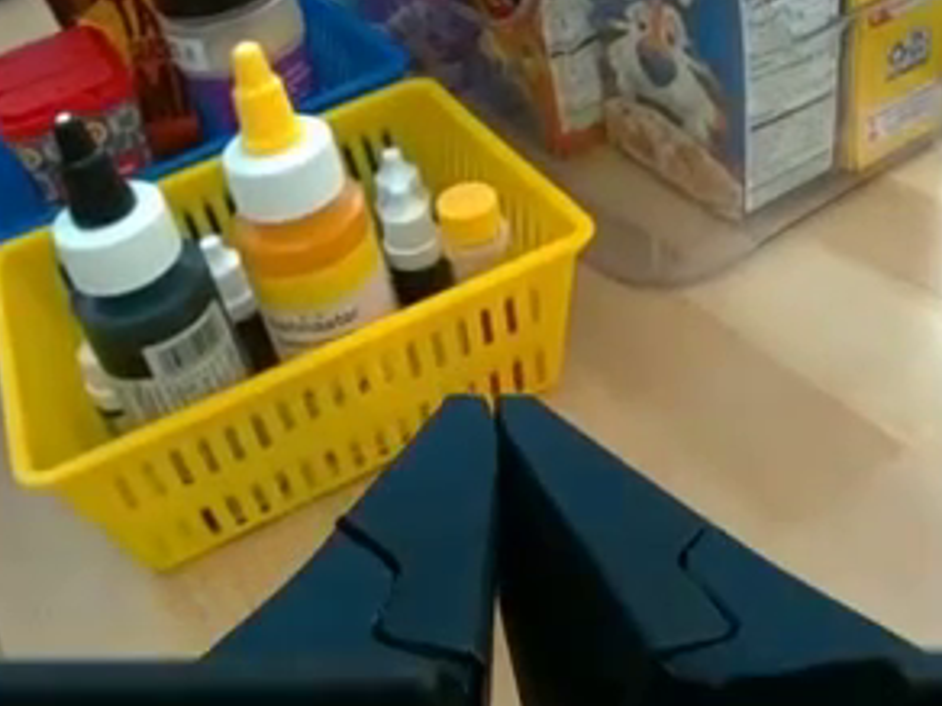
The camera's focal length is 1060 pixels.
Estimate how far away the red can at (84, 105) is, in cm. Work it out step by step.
True size ≈ 4.4 cm
Edges: (2, 138), (134, 86)
Size in the image = √((134 − 2)² + (138 − 86)²) = 142 px
Distance = focal length × true size ÷ size in the image = 1060 × 4.4 ÷ 142 = 32.8 cm
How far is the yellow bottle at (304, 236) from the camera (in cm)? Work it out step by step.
True size ≈ 7.2 cm
Edges: (233, 60), (345, 335)
Size in the image = √((345 − 233)² + (335 − 60)²) = 297 px
Distance = focal length × true size ÷ size in the image = 1060 × 7.2 ÷ 297 = 25.7 cm
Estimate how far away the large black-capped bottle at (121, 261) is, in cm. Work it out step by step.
True size ≈ 2.7 cm
Edges: (69, 285), (178, 235)
Size in the image = √((178 − 69)² + (285 − 235)²) = 120 px
Distance = focal length × true size ÷ size in the image = 1060 × 2.7 ÷ 120 = 23.9 cm
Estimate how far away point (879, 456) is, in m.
0.26
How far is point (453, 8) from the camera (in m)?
0.41
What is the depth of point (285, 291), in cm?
25.6
